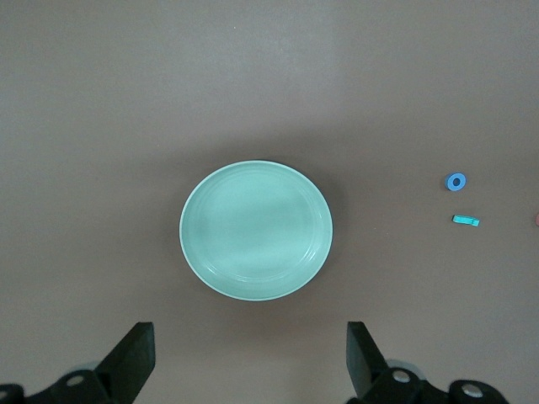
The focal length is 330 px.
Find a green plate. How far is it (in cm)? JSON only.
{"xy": [257, 229], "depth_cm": 44.3}
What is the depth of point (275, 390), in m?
0.54
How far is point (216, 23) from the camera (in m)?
0.37
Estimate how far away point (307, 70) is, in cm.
38.8
